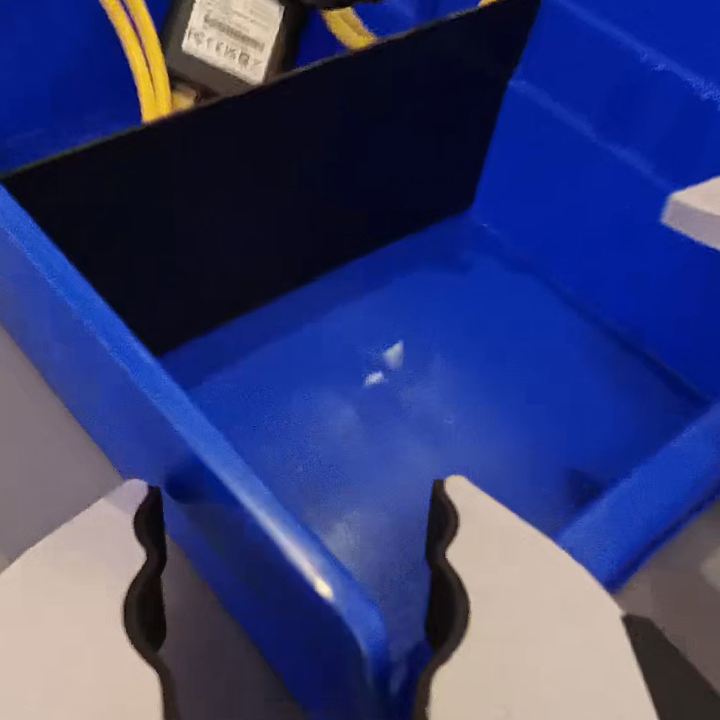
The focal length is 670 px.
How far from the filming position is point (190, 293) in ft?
0.727

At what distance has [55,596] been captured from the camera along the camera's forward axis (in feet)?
0.281

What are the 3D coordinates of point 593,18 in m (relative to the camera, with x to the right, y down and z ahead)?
(0.072, -0.101, 0.254)

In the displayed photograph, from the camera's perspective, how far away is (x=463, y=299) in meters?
0.274

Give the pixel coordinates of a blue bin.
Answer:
[39,220]

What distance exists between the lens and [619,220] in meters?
0.264

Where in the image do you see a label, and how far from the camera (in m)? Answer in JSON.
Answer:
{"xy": [227, 23], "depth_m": 0.298}

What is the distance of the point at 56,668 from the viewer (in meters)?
0.073

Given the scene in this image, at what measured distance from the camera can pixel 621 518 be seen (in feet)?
0.471

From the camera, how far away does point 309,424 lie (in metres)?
0.221

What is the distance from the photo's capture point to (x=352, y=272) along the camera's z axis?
27.4 cm

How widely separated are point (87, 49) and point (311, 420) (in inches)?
7.30

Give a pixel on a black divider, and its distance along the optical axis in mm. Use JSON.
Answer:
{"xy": [266, 200], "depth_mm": 223}

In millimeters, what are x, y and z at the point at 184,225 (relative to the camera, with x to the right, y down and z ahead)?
(-51, -35, 204)
